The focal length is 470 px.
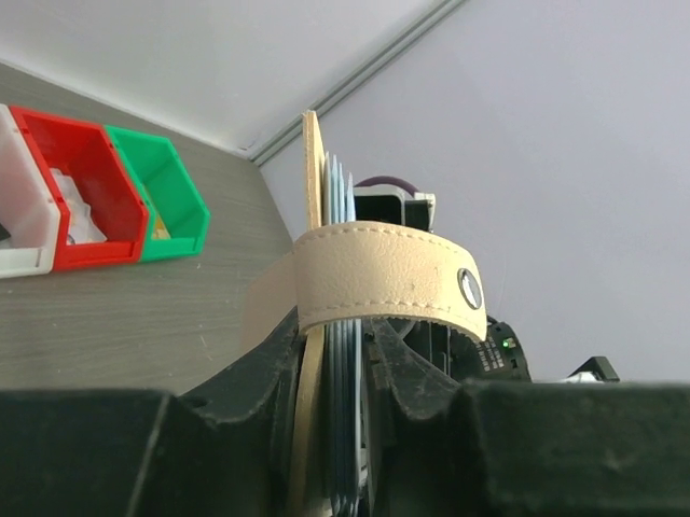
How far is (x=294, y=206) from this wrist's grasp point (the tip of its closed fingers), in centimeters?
95.2

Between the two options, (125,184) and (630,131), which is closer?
(125,184)

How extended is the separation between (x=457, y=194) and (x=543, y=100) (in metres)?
0.23

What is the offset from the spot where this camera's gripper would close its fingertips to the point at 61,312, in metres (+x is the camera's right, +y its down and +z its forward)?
(-0.307, 0.041, 0.355)

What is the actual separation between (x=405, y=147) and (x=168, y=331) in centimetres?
60.6

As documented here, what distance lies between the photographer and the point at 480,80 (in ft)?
3.00

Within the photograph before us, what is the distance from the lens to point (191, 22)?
2.411 ft

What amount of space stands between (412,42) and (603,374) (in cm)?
76.8

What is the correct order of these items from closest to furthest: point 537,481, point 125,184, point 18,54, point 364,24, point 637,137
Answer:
point 537,481
point 125,184
point 18,54
point 637,137
point 364,24

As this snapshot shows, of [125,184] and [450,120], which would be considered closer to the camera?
[125,184]

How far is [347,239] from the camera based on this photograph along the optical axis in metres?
0.12

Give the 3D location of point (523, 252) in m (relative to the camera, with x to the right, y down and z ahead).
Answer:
(0.326, -0.011, 0.851)

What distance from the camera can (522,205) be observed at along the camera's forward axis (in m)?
0.86

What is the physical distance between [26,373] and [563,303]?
78.4cm

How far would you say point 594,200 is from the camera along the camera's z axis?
0.81 m

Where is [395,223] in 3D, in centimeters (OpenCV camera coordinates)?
(3.1, -2.2, 29.1)

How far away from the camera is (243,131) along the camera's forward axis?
1.04 metres

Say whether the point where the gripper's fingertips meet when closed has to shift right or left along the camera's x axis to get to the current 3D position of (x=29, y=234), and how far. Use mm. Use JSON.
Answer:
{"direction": "left", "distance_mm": 325}

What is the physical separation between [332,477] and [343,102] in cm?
102.8

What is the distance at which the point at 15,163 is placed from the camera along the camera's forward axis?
0.48 meters

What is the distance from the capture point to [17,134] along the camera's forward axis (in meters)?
0.48

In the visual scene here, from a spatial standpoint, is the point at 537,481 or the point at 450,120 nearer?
the point at 537,481

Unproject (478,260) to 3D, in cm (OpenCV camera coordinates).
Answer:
(25.3, 0.3, 88.6)

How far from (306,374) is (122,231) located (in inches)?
21.93

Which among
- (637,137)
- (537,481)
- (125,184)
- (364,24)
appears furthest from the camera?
(364,24)

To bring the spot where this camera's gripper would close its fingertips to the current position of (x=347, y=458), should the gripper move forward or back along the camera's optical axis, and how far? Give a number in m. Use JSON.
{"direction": "back", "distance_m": 0.043}

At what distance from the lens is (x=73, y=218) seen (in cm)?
57.6
